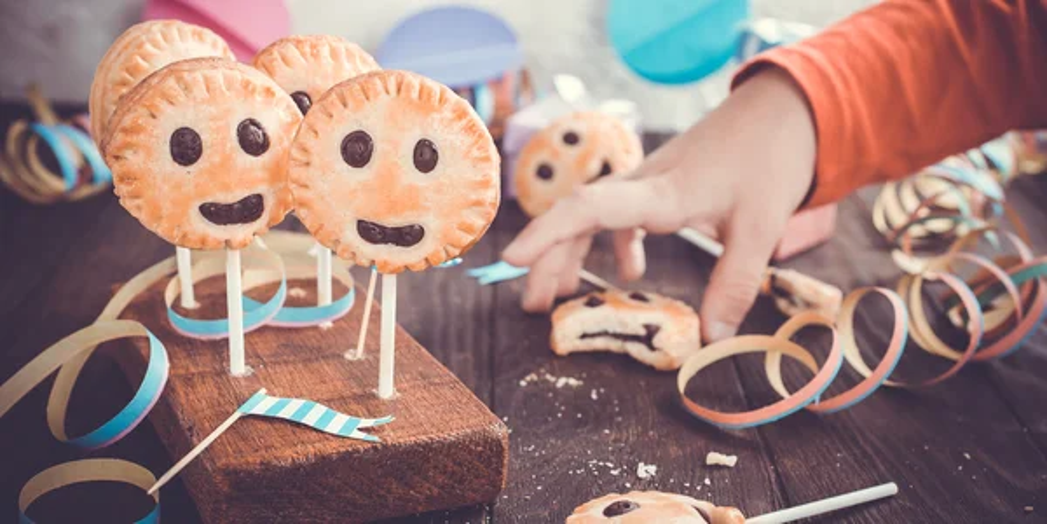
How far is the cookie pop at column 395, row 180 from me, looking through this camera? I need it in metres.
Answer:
That's 0.502 metres.
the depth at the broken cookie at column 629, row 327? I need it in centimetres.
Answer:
Approximately 64.1 centimetres.
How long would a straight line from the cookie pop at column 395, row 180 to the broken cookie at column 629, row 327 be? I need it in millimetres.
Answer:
Looks like 173 millimetres.
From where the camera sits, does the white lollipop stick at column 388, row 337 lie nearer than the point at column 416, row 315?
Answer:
yep
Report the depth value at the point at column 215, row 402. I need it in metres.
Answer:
Estimated at 0.527 metres.
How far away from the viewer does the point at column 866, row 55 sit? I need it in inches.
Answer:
The depth is 25.8 inches.
